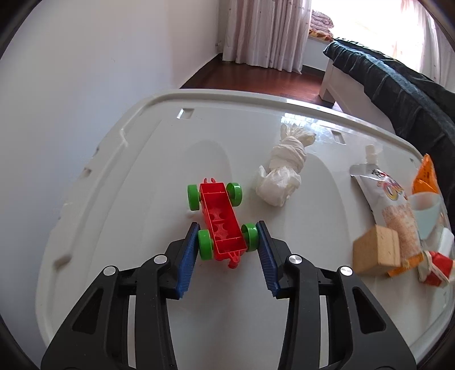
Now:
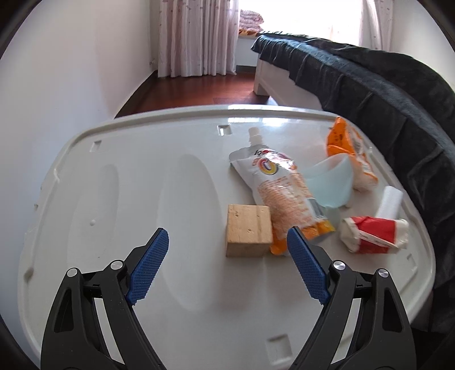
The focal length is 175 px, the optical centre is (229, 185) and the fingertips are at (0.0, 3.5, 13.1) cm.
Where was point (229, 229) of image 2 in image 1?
[377, 250]
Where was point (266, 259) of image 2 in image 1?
[377, 279]
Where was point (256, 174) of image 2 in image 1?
[382, 196]
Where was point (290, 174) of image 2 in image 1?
[406, 204]
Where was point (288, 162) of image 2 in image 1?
[401, 190]
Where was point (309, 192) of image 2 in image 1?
[416, 224]
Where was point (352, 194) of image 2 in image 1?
[432, 230]
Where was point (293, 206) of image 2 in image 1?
[410, 235]
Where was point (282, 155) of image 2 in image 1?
[396, 182]
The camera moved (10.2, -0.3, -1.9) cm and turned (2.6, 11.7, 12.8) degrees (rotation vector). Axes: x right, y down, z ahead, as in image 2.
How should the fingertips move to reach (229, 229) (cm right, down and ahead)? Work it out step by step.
Same point in image 1: (377, 250)
Lens distortion: too large to triangulate
Depth by eye ≈ 12.8 cm
Right of the camera = (x - centre x) * depth / focal length = (229 - 229) * 12.8 / 175 = 0.0 cm
Down from the camera = (y - centre y) * depth / focal length = (229 - 185) * 12.8 / 175 = 3.2 cm
Offset = (right, down, depth) - fingertips = (0.0, 3.2, 12.8) - (0.0, 3.5, 13.1) = (0.0, -0.3, -0.3) cm
If I closed now, would that point be between the fingertips? yes
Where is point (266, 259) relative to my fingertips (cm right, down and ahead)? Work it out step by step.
Same point in image 1: (377, 279)
Lens distortion: too large to triangulate
Depth by eye ≈ 14.4 cm
Right of the camera ≈ 3.3 cm
Down from the camera ≈ 6.7 cm
Offset = (right, down, depth) - fingertips = (3.3, 6.7, 14.4) - (0.0, 3.5, 13.1) = (3.3, 3.2, 1.3) cm
If I closed now, would that point be between the fingertips? no
